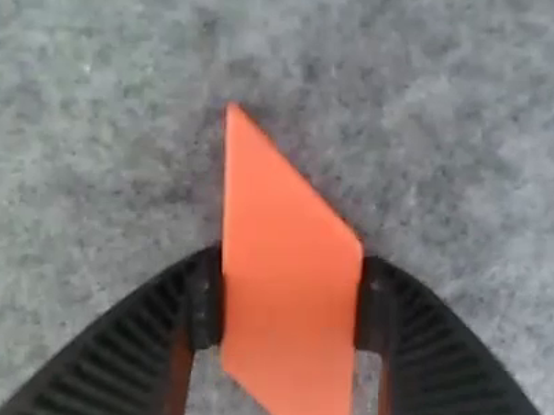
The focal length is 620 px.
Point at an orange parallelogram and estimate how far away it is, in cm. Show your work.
Position in the image: (286, 283)
Edge pixels: (224, 287), (358, 291)
Apparent size = sqrt((358 - 224)^2 + (291 - 287)^2) = 134 px
True size ≈ 2.5 cm
Depth = focal length * true size / apparent size = 620 * 2.5 / 134 = 11.6 cm
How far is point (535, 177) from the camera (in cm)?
11.7
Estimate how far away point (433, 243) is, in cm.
11.9
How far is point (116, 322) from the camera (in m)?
0.099
